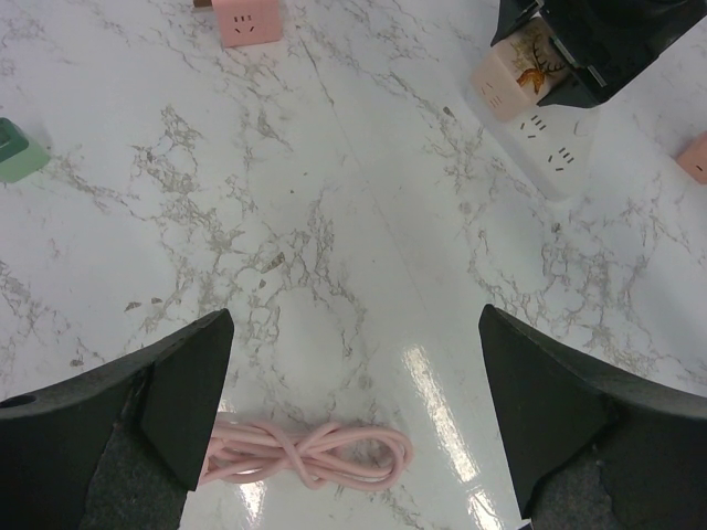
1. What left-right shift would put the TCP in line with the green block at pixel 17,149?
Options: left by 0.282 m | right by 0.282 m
left by 0.282 m
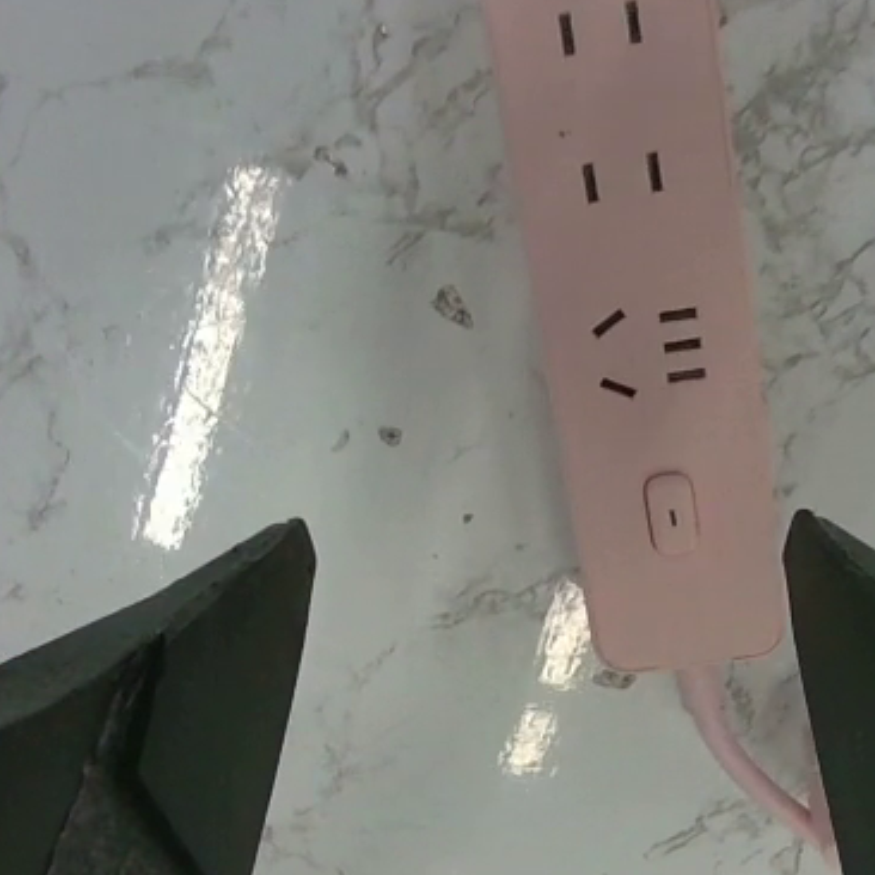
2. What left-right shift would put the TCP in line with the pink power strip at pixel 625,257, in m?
right by 0.015 m
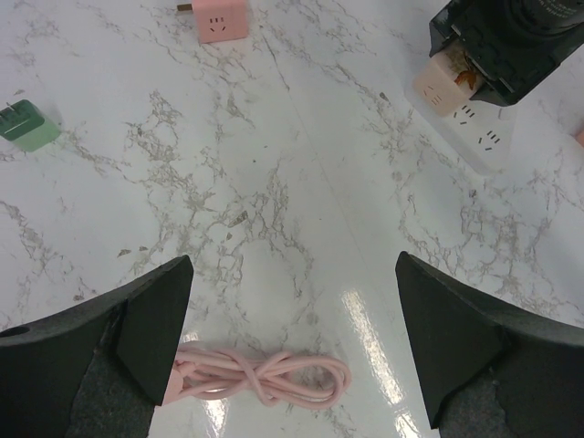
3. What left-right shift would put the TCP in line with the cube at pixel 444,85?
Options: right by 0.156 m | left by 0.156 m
right by 0.156 m
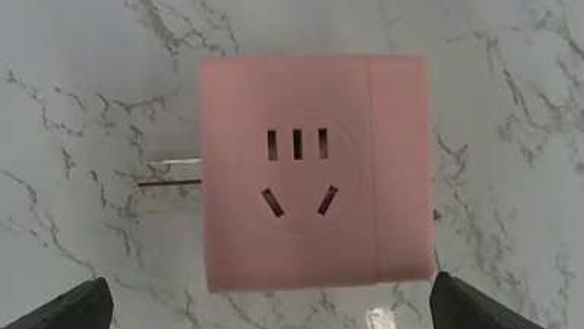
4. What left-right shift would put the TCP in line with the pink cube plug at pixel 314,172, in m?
right by 0.011 m
